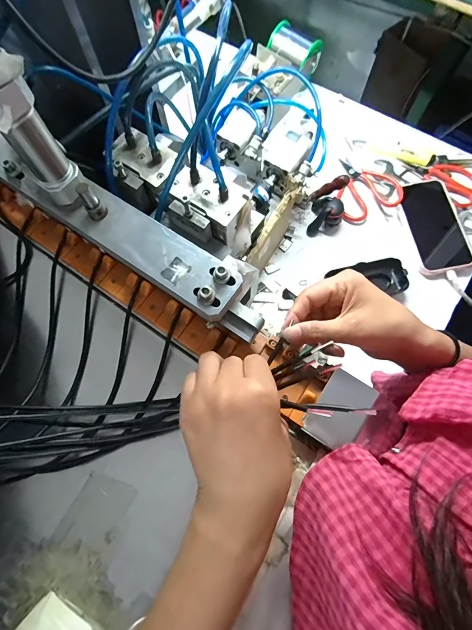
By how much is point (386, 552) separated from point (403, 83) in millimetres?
1592

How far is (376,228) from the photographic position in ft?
1.623

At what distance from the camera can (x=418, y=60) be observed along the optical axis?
1130mm

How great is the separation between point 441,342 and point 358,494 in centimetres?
14.8

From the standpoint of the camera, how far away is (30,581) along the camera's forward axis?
25.0 centimetres

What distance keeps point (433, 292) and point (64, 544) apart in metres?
0.507

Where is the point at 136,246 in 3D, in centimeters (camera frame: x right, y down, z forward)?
(-7.6, -5.2, 24.9)

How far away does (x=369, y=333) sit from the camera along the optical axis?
0.845 ft

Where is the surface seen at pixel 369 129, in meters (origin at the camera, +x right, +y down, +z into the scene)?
(0.227, -0.315, 0.552)

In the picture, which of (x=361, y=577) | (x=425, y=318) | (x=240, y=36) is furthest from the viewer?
(x=240, y=36)

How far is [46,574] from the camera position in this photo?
25.1 cm

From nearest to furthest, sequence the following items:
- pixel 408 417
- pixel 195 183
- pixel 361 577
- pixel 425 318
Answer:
1. pixel 361 577
2. pixel 408 417
3. pixel 195 183
4. pixel 425 318

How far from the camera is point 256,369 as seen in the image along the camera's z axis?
22.1 cm

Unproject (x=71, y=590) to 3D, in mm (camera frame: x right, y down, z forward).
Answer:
(-126, 211, 247)

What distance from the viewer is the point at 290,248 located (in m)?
0.482

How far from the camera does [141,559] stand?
10.05 inches

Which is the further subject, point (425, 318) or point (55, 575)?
point (425, 318)

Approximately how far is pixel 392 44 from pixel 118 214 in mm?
1380

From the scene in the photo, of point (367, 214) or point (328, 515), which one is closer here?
point (328, 515)

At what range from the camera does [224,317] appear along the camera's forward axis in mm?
277

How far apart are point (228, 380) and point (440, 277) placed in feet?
1.290

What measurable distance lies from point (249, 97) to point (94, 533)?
578 millimetres

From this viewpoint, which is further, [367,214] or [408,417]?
[367,214]
